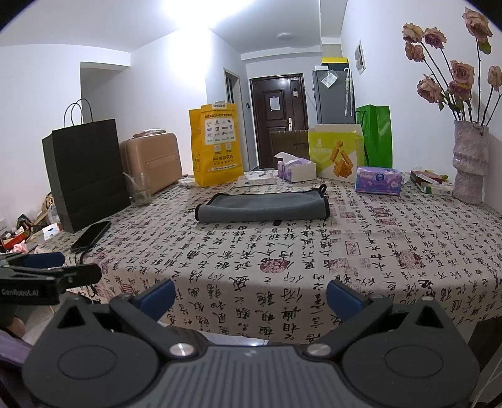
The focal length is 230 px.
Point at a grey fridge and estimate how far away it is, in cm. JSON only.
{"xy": [330, 99], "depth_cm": 282.2}
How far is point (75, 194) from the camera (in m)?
0.545
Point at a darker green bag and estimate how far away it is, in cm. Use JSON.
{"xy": [373, 119], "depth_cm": 65.2}
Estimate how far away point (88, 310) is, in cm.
6.4
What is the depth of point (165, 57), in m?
2.611
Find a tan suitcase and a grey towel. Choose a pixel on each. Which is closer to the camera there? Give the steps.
Tan suitcase: pixel (154, 155), depth ≈ 82.1 cm
Grey towel: pixel (311, 204), depth ≈ 46.6 cm
Comparison: 46.6 < 82.1
Answer: grey towel
